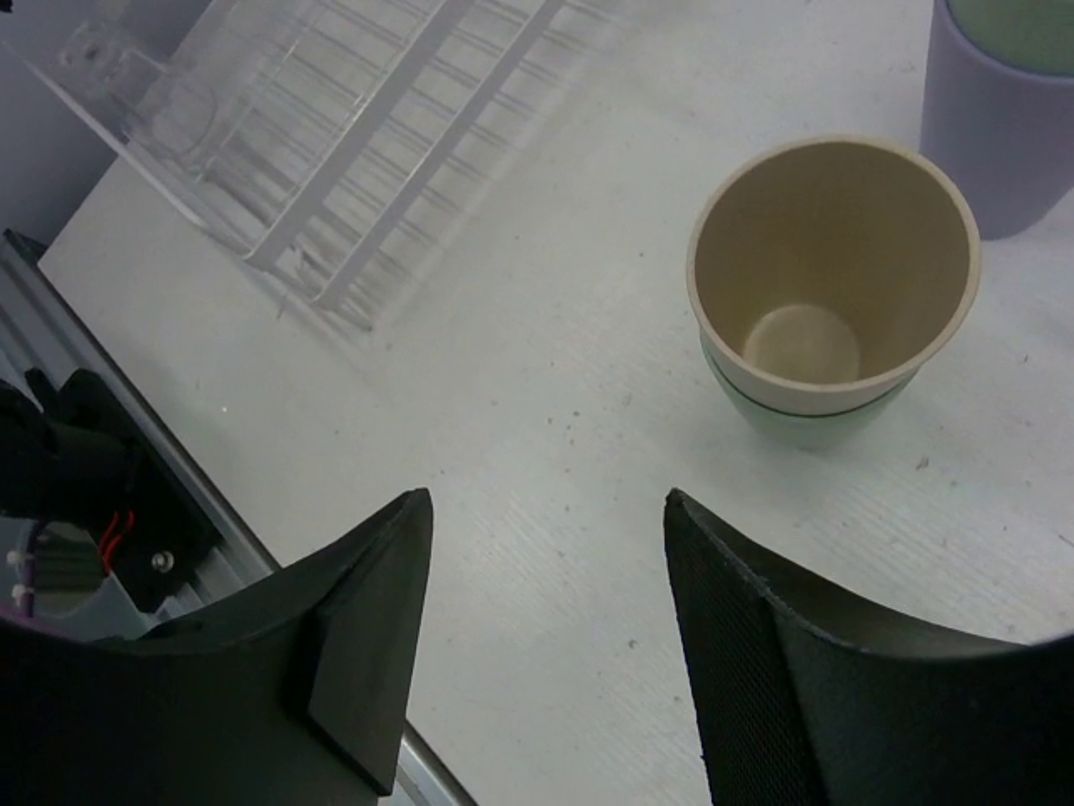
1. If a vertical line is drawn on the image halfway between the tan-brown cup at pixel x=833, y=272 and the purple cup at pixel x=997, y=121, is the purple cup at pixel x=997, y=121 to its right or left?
Right.
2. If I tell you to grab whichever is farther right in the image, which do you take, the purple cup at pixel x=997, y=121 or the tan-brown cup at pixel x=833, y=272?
The purple cup.
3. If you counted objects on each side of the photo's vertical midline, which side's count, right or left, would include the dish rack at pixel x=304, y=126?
Left.
